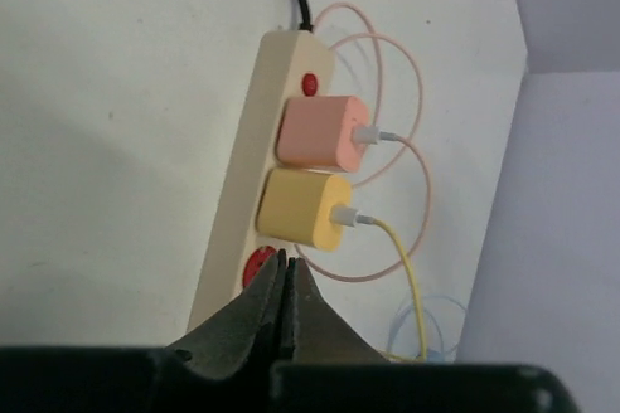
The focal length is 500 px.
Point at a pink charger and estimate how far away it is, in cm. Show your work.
Pixel: (319, 124)
Edge pixels: (319, 166), (326, 96)
Size in pixels = √((326 − 319)² + (166 − 96)²) = 70 px
Physical size ≈ 4.1 cm
Distance from the camera = focal length × physical size / size in pixels = 500 × 4.1 / 70 = 29.3 cm
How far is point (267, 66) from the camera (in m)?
0.313
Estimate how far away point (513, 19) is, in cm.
79.1
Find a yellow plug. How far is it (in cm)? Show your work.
Pixel: (300, 198)
Edge pixels: (295, 242), (312, 173)
Size in pixels = √((312 − 295)² + (242 − 173)²) = 71 px
Physical size ≈ 3.9 cm
Distance from the camera = focal length × physical size / size in pixels = 500 × 3.9 / 71 = 27.5 cm
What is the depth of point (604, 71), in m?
0.886
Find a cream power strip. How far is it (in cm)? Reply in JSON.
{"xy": [294, 66], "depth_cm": 30.6}
